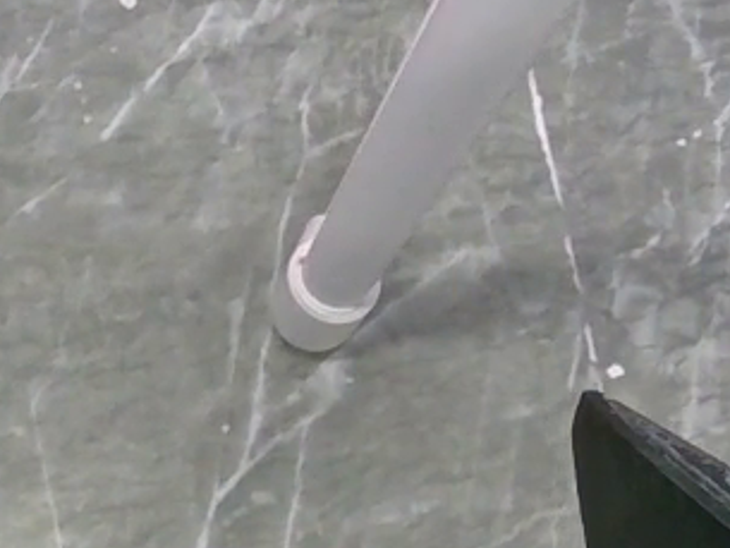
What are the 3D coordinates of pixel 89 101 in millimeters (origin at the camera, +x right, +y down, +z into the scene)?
(-112, -70, 417)

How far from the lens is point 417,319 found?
1.378ft

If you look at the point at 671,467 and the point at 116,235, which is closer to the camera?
the point at 671,467

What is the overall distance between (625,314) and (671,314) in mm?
22

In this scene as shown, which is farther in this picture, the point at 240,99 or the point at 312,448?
the point at 240,99

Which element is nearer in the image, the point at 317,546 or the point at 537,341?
the point at 317,546

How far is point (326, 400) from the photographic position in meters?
0.397

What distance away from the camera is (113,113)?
0.417m

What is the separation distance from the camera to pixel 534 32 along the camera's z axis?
0.717ft

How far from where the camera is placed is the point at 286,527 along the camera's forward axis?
37.6cm

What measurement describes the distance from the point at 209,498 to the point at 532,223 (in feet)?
0.598

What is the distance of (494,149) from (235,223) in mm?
123

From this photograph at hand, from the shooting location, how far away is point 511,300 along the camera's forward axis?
435mm

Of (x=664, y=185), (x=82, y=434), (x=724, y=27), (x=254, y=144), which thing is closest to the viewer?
(x=82, y=434)

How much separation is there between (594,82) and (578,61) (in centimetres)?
1.3

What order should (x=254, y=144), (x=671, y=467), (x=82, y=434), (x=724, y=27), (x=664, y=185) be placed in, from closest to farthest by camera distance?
(x=671, y=467) → (x=82, y=434) → (x=254, y=144) → (x=664, y=185) → (x=724, y=27)

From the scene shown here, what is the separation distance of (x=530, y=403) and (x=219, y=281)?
0.134 metres

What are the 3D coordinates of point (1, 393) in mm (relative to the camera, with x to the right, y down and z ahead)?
(-132, 43, 366)

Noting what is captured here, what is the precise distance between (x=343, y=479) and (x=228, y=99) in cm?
16.5

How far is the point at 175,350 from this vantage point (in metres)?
0.389

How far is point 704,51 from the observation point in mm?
512

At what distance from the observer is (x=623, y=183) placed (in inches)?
18.55

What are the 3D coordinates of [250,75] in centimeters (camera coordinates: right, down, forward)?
(-4.9, -8.4, 44.1)
